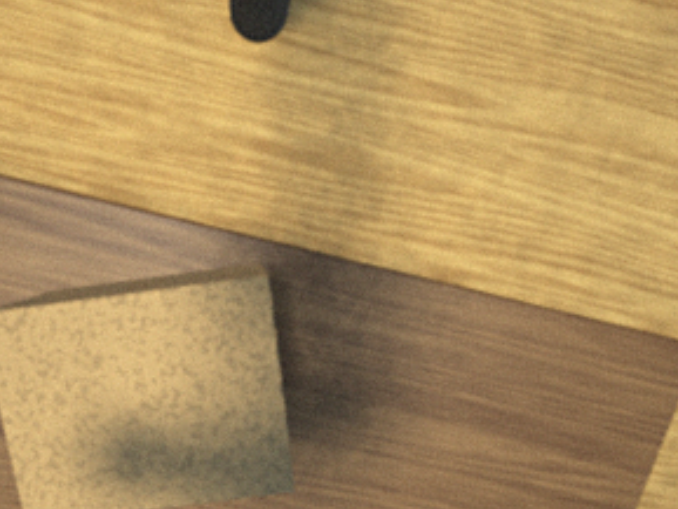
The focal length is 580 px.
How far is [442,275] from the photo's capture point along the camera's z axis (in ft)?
3.353

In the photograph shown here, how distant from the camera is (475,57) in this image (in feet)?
3.336

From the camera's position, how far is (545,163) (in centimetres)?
104.4

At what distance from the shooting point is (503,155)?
1031 millimetres

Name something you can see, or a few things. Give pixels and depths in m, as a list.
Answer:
- box (141, 395): 0.227 m

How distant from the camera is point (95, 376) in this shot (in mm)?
223

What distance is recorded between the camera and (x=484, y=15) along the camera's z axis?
40.03 inches

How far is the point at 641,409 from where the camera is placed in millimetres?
373
